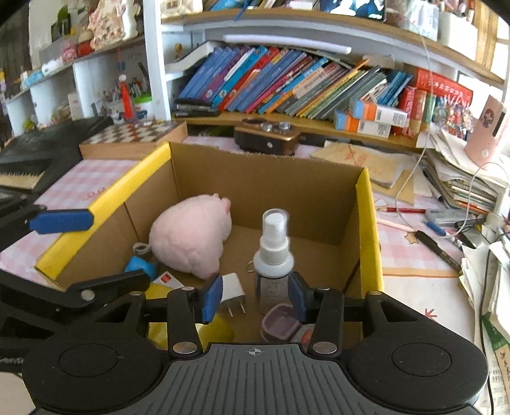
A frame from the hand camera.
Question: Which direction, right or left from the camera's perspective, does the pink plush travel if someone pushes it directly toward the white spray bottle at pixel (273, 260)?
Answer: Right

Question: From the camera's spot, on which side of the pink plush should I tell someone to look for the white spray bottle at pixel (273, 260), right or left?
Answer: Right

